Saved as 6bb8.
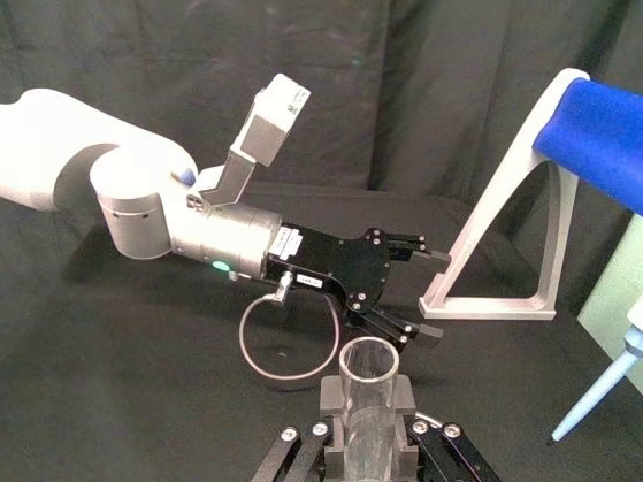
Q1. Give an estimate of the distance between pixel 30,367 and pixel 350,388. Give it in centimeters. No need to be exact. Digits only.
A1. 37

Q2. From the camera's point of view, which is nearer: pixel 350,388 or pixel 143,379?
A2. pixel 350,388

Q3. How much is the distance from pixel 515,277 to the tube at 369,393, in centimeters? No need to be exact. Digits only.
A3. 55

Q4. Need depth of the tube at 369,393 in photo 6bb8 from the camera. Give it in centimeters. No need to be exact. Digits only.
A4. 13

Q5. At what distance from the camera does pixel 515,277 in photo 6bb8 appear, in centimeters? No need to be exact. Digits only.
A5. 62

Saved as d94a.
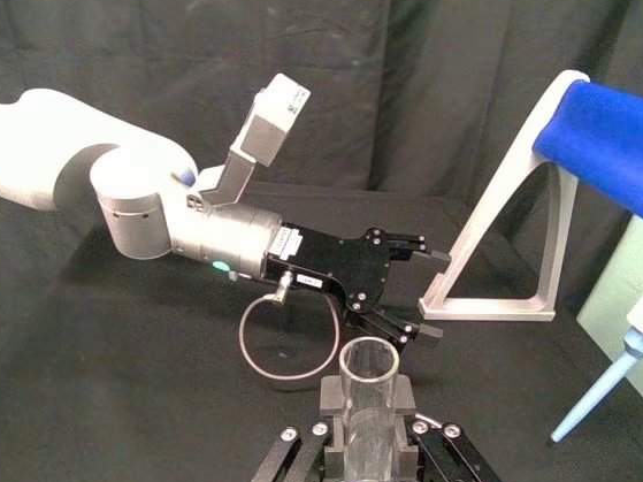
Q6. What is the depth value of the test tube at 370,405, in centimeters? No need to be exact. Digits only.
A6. 16

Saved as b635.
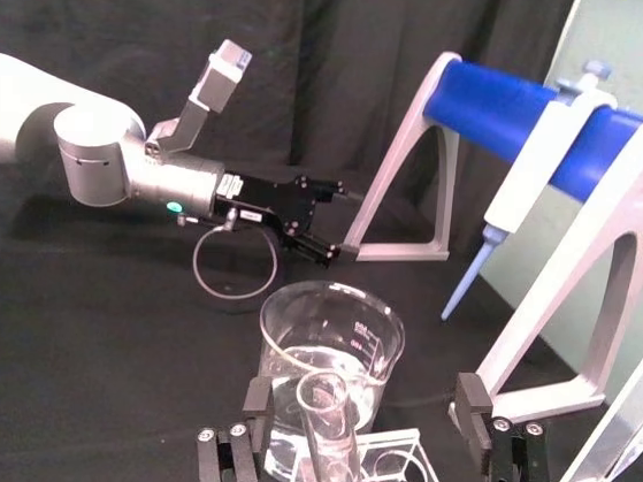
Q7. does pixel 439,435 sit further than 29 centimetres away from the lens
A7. yes

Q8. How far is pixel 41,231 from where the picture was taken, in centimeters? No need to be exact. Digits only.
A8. 55

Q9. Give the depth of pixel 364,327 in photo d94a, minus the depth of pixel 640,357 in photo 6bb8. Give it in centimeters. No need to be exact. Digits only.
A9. 10

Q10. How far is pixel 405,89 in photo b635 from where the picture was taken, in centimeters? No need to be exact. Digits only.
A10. 90

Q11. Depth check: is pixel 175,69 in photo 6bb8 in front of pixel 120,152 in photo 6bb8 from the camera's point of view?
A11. no

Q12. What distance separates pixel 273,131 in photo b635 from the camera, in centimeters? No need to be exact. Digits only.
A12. 89

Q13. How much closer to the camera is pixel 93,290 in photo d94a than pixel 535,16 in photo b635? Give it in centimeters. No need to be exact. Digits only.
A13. 36

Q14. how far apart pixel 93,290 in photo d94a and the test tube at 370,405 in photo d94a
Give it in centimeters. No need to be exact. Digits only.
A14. 42

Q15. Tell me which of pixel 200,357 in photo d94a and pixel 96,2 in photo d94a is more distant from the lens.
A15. pixel 96,2 in photo d94a

